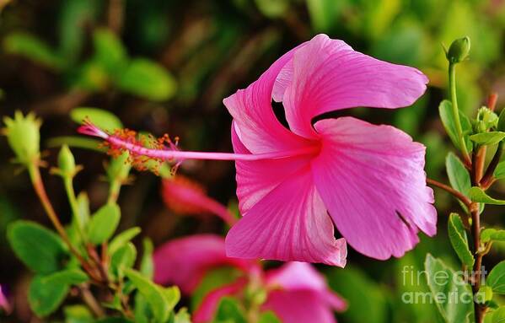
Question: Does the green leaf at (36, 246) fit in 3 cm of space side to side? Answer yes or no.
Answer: Yes

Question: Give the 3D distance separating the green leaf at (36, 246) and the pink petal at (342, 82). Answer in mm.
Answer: Approximately 145 mm.

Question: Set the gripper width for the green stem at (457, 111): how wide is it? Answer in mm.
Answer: Around 2 mm, I'd say.

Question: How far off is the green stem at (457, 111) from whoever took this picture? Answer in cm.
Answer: 35.7 cm or so.

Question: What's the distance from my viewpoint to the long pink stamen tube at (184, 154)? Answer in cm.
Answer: 38.1 cm or so.

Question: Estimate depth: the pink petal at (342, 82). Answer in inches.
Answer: That's 14.1 in.

